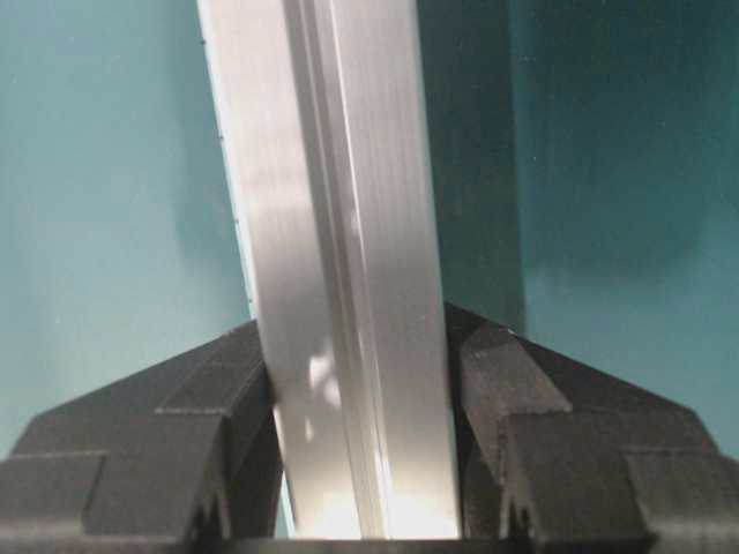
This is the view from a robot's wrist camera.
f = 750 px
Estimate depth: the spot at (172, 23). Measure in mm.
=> 154 mm
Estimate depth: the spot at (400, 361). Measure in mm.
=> 115 mm
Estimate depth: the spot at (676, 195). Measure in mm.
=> 166 mm
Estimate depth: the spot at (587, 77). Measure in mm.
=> 157 mm
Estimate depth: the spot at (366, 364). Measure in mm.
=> 118 mm
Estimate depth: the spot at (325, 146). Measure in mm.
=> 108 mm
